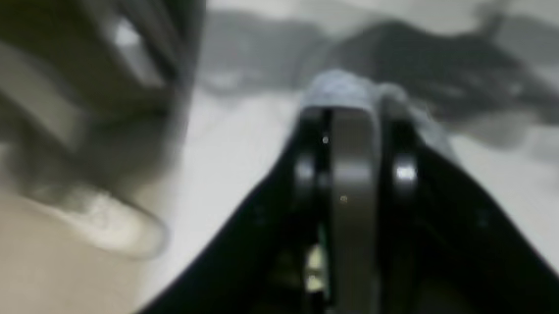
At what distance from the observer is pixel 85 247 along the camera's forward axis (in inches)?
47.46

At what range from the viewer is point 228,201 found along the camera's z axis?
40.0 centimetres

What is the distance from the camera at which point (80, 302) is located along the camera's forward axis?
1.142 metres

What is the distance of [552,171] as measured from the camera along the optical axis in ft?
1.183

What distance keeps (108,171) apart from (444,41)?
3.160 ft

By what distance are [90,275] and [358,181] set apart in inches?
46.18

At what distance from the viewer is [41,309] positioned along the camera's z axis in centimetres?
114.9

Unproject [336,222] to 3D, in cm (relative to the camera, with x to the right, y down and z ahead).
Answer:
(1.0, 1.1, 9.1)

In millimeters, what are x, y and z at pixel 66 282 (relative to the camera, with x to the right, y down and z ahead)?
(-424, 255, 1171)

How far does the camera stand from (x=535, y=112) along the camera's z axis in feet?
1.277

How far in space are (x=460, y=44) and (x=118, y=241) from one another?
88.1 cm

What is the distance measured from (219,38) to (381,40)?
5.78 inches

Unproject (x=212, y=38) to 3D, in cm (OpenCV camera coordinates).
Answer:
(-5.7, -10.6, 50.1)

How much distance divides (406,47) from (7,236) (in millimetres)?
1090

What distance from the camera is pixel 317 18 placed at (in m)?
0.493

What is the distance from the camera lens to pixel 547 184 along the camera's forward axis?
0.356 meters

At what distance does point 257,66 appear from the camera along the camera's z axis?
47.3 centimetres
